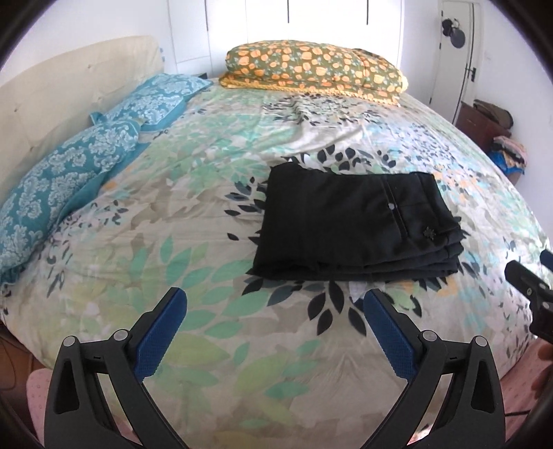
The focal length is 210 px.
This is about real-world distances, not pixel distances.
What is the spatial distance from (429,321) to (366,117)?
2.389 feet

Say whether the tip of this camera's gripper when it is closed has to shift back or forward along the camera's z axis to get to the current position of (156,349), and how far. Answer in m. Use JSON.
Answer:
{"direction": "back", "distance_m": 0.062}

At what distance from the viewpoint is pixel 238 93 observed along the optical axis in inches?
36.60

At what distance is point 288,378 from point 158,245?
0.276 metres

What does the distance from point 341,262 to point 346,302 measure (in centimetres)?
5.2

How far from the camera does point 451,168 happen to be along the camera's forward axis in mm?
460

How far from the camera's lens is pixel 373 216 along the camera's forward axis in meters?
0.286

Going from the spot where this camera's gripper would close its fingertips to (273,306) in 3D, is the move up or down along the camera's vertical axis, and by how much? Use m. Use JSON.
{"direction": "down", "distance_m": 0.059}

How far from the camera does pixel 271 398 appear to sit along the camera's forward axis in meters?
0.168

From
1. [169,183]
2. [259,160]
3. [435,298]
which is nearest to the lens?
[435,298]

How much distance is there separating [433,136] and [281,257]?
0.800 metres

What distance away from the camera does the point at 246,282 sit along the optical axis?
0.268m

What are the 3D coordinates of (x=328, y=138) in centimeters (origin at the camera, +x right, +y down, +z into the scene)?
(15.1, -25.1, 54.5)

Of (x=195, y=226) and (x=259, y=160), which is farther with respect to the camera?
(x=259, y=160)

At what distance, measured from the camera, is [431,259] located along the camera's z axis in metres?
0.234

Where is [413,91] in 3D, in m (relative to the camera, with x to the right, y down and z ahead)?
(1.919, -1.888, 2.009)

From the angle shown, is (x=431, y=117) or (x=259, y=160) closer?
(x=259, y=160)

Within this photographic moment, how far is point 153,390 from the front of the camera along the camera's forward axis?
6.34 inches

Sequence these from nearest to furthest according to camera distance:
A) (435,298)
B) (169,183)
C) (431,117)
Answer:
(435,298) < (169,183) < (431,117)

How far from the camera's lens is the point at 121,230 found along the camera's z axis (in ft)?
1.118

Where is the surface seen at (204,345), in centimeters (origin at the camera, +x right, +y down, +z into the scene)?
(-7.9, 13.4, 21.0)

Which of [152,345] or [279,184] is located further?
[279,184]

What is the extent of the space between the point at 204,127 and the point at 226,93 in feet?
1.629

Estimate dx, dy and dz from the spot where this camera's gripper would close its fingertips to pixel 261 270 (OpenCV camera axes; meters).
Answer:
(-0.015, 0.018, 0.134)

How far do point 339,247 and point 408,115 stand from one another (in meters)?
0.910

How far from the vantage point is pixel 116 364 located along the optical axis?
0.045 metres

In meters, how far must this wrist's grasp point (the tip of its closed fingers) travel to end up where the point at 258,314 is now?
0.128
